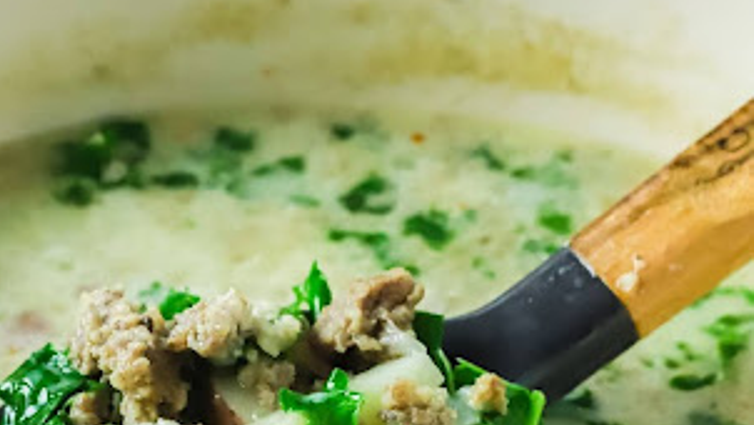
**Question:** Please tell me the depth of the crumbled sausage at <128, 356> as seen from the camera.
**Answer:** 525 millimeters

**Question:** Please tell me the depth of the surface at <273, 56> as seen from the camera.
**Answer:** 684 millimeters

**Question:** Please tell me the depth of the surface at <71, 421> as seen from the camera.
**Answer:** 539 millimeters

